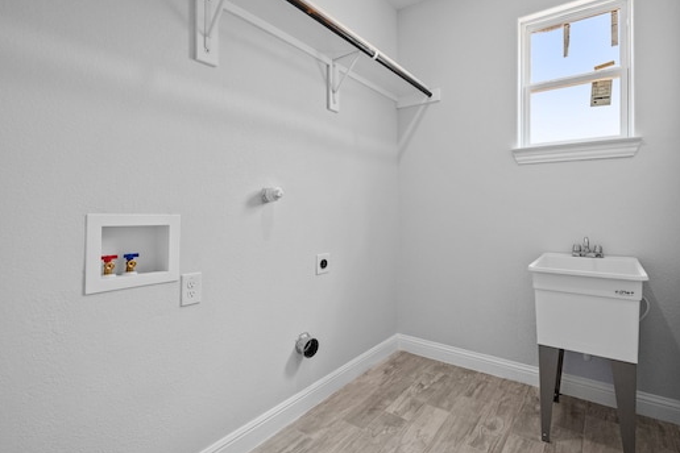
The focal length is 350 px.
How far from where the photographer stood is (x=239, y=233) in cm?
154

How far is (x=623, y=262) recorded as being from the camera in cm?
169

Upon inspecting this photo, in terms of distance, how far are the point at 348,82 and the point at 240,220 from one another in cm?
116

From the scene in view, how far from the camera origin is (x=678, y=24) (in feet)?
5.23

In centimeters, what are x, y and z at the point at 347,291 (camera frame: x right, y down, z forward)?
(5, 40, 217)

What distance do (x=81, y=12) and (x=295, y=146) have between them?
3.07 ft

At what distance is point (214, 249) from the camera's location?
145 centimetres

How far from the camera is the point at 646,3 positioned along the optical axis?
1668 mm

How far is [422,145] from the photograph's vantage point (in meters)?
2.48

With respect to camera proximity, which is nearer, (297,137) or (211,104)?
(211,104)

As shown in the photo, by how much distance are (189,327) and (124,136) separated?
73 cm

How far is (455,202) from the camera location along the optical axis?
2.35 metres

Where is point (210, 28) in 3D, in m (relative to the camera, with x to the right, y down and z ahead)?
(-0.50, -0.78, 1.36)

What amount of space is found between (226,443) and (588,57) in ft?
9.05

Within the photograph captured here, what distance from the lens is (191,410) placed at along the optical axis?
4.58ft

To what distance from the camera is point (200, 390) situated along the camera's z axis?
142 centimetres

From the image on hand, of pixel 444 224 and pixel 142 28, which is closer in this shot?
pixel 142 28

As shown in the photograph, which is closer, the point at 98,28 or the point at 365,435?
the point at 98,28

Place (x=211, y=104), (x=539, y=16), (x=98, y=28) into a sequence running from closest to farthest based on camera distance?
(x=98, y=28)
(x=211, y=104)
(x=539, y=16)

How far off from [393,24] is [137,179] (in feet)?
7.29

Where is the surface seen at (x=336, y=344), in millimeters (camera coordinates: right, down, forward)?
(-11, 696, 2090)

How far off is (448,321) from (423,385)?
48cm

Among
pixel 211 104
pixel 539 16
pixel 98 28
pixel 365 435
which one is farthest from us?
pixel 539 16
